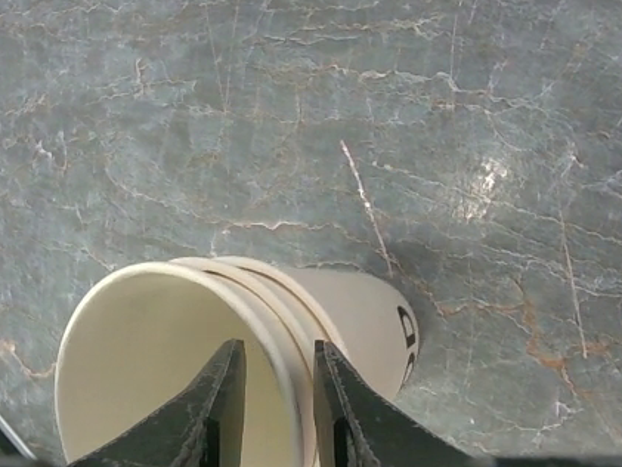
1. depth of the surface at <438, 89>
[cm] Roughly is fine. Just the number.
26
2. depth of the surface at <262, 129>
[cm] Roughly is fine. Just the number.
31
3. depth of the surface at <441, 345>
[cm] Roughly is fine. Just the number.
27
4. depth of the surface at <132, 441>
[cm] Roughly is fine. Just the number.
8
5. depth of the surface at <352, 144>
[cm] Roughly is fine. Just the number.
28
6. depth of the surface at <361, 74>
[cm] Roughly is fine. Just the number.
28
